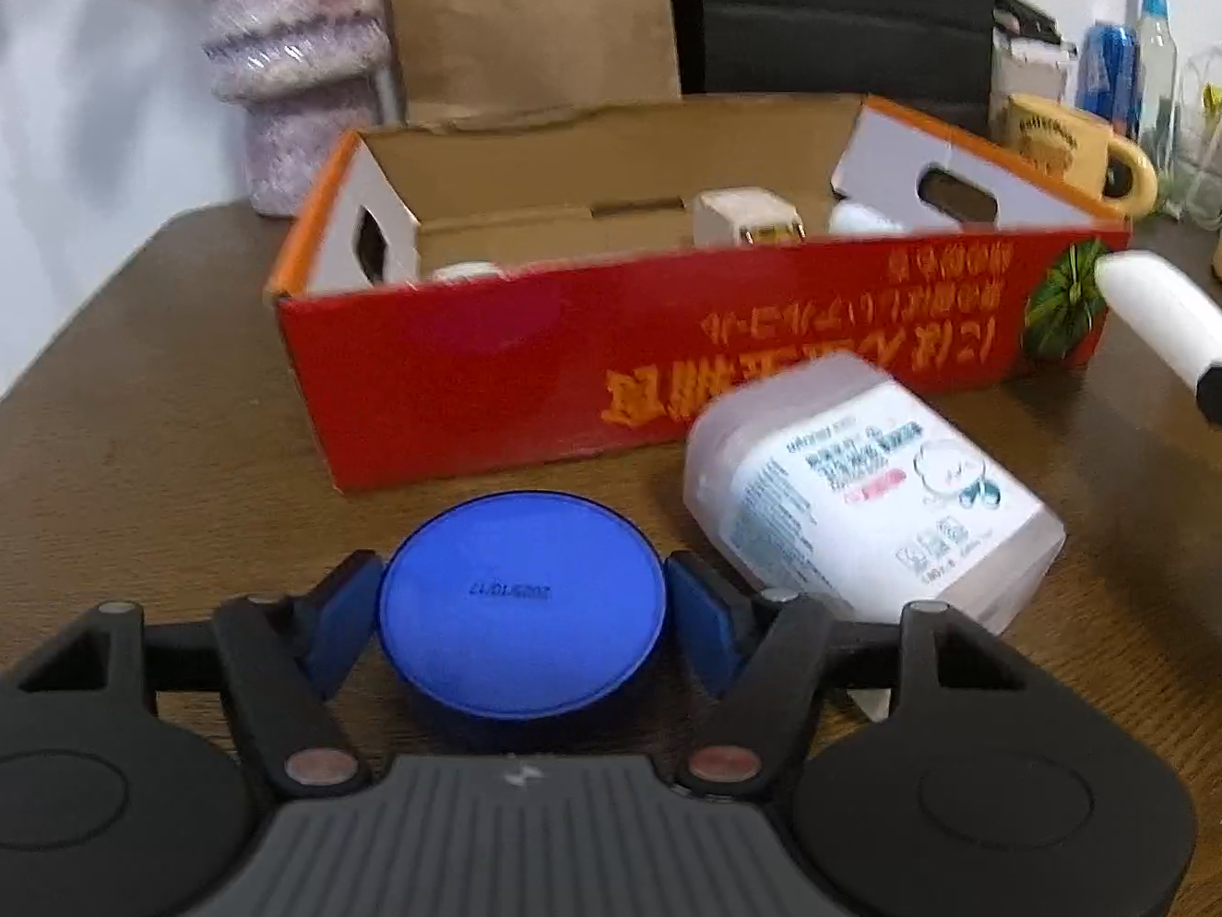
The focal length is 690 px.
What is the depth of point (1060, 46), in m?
0.406
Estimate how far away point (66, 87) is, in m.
0.488
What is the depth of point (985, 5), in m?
0.386
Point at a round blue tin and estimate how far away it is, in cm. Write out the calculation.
Location: (521, 607)
Opposite edges: (383, 644), (661, 571)
Apparent size = √((661 − 383)² + (644 − 571)²) = 287 px
Physical size ≈ 6.2 cm
Depth = focal length × physical size / apparent size = 690 × 6.2 / 287 = 14.9 cm
